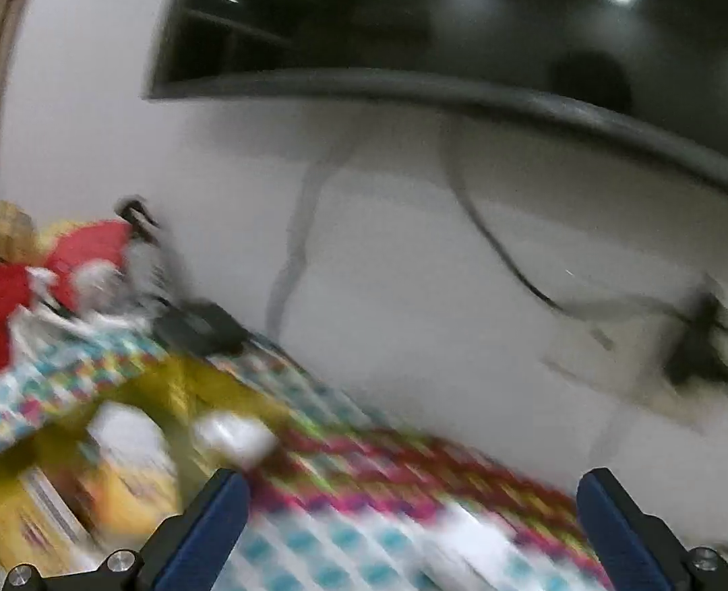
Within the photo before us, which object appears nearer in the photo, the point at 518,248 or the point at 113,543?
the point at 113,543

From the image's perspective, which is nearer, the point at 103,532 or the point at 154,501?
the point at 103,532

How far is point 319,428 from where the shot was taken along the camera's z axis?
38.8cm

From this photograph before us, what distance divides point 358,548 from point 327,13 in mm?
411

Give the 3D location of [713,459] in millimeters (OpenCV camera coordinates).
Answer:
(316, 138, 255)

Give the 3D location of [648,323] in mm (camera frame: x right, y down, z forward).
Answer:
(228, 16, 278)

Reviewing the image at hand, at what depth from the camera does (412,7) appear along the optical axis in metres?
0.242

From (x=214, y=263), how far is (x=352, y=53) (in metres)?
0.359

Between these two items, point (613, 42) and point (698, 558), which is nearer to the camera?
point (698, 558)

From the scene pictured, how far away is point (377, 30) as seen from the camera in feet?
0.851

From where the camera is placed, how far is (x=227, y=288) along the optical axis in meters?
0.539

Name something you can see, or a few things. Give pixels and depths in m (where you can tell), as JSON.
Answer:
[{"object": "white wad", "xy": [469, 552], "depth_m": 0.216}, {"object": "tray", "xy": [11, 478]}]

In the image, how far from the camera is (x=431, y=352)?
396mm

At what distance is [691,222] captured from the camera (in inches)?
9.82

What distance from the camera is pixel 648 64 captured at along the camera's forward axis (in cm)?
17.4

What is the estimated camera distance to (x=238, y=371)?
45.5 centimetres

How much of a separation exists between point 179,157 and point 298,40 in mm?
334

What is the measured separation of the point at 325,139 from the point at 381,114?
0.069 meters
